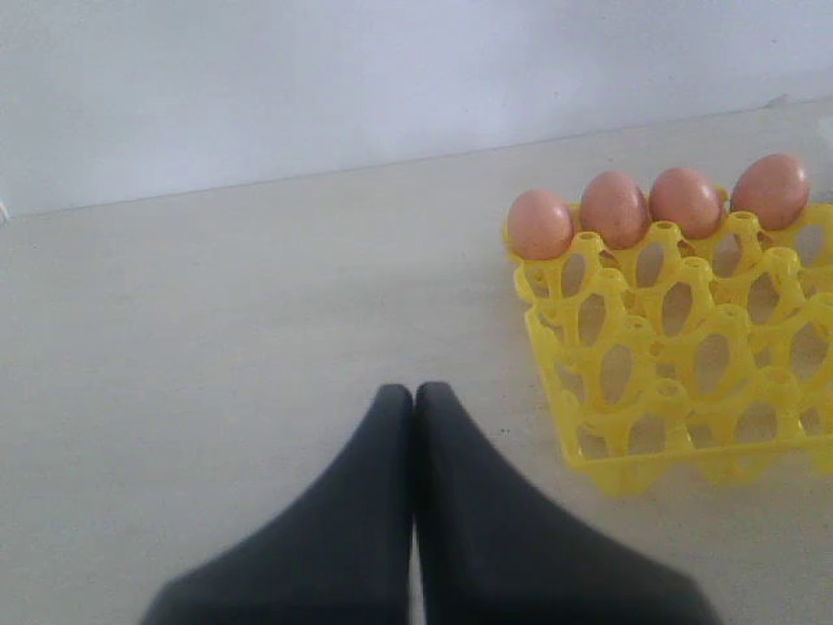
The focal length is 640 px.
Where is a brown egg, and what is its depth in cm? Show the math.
Location: (683, 195)
Edges: (655, 183), (720, 220)
Size in pixels = √((720 - 655)² + (220 - 183)²) = 75 px
Physical size ≈ 3.6 cm
Distance = focal length · physical size / size in pixels = 640 · 3.6 / 75 = 30.7 cm
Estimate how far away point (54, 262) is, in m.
0.476
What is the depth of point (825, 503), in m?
0.254
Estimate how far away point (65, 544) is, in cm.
27.7
